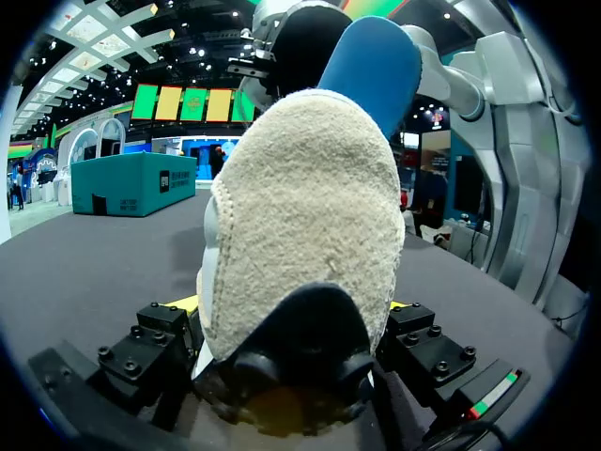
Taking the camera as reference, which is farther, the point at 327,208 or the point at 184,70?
the point at 184,70

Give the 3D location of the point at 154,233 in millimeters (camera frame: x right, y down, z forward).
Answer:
(-223, 13, 262)

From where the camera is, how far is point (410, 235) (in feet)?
1.36

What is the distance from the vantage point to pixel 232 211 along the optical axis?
49mm

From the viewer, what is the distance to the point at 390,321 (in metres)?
0.07

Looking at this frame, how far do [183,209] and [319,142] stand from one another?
482 mm

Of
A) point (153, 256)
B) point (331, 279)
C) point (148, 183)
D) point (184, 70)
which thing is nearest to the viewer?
point (331, 279)

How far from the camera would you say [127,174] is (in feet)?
0.99

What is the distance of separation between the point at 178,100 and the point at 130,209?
6819 millimetres

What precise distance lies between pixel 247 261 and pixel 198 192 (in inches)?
32.62

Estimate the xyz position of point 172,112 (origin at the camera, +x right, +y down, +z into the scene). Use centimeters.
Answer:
(-392.9, -363.7, 476.2)

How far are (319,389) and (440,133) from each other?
4.81 metres

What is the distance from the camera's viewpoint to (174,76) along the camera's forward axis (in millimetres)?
4172

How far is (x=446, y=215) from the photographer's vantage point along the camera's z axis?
2.06 m

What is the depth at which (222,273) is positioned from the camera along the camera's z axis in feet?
0.16

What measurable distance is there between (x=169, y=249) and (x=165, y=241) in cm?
3.3

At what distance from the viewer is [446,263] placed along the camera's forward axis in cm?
25.3

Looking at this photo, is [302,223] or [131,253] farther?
[131,253]

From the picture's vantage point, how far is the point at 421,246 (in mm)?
334

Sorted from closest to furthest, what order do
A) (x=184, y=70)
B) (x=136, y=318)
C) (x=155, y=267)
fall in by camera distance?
(x=136, y=318) → (x=155, y=267) → (x=184, y=70)

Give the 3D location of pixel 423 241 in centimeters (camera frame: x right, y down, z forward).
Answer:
(28.4, 3.5, 37.2)

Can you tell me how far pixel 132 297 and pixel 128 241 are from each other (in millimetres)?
150

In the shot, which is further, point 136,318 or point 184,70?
point 184,70
